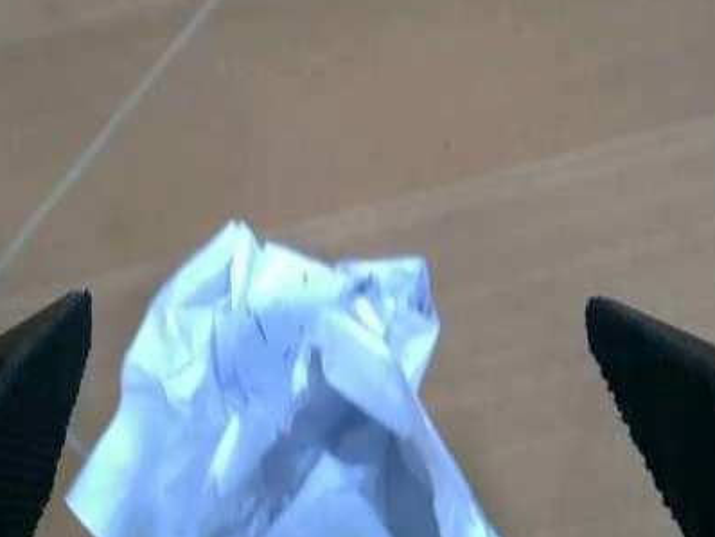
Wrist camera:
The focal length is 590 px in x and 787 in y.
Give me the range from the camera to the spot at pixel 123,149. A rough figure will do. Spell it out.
Twenty-seven centimetres.
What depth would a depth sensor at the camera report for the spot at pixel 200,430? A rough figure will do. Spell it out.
Eighteen centimetres.
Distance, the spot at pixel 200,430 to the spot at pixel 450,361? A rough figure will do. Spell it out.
Ten centimetres.
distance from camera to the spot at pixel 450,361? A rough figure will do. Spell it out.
Twenty-three centimetres.
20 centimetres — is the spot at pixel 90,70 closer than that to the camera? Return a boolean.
False
